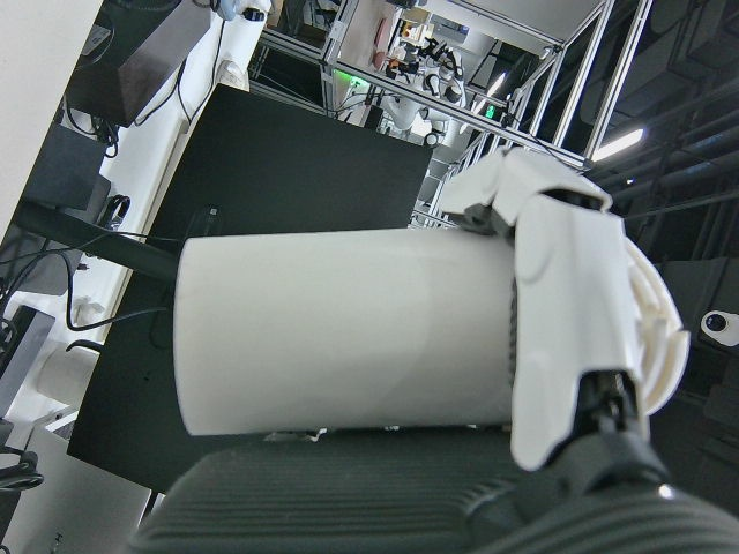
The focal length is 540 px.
Input: Are the camera and pixel <60, 405> more than 0.52 metres apart?
Output: yes
Input: How far is pixel <377, 476> from where the picture was taken? Tell me briefly.
Output: Estimated at 0.103 metres.
Input: I'm wondering how far pixel <415, 388> is from pixel <641, 279>. Tell me briefly.
Output: Roughly 0.059 metres in a straight line.
